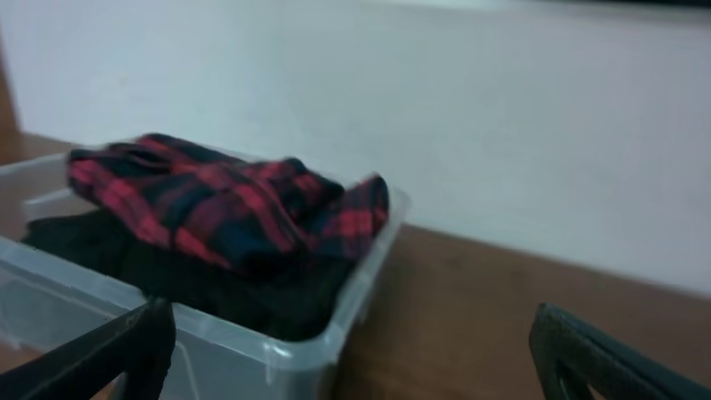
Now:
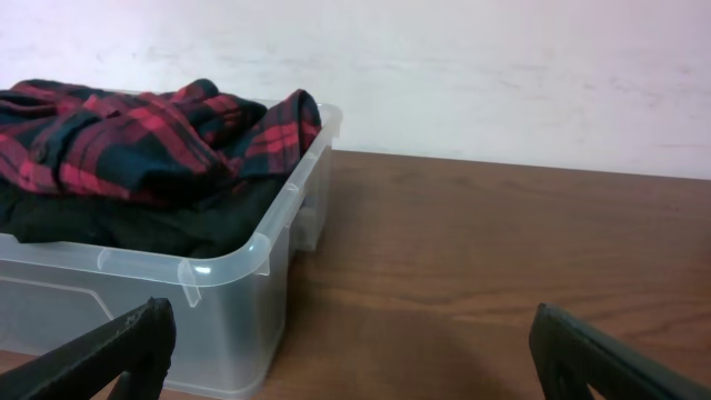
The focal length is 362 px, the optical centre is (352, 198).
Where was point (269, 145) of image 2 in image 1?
[344, 227]
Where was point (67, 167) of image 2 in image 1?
[183, 231]
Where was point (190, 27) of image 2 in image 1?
[281, 94]
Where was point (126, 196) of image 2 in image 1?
[226, 266]
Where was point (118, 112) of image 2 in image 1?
[228, 188]
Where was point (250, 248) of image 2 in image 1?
[326, 338]
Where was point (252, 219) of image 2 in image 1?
[324, 301]
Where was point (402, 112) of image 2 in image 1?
[462, 195]
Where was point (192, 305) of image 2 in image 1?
[269, 382]
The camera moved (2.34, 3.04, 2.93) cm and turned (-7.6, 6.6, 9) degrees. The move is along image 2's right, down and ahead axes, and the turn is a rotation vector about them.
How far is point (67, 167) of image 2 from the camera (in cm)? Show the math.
Match in image 1: (183, 231)
Lens distortion: small
Without the rotation = (183, 231) rotated by (7.6, -6.6, -9) degrees = (135, 214)
Shift in x = 135 - 67 = 68 px
Pixels from centre = 135 - 352 = -217 px
Depth = (focal length * move right - pixels from centre * move ahead) / shift = (362 * 2.34 - (-217) * 2.93) / 68 = (847.08 - (-635.81)) / 68 = 1482.89 / 68 = 21.8 cm
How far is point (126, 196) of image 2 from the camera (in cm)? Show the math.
Match in image 1: (226, 266)
Lens distortion: small
Without the rotation = (226, 266) rotated by (7.6, -6.6, -9) degrees = (189, 242)
Shift in x = 189 - 126 = 63 px
Pixels from centre = 189 - 352 = -163 px
Depth = (focal length * move right - pixels from centre * move ahead) / shift = (362 * 2.34 - (-163) * 2.93) / 63 = (847.08 - (-477.59)) / 63 = 1324.67 / 63 = 21.0 cm
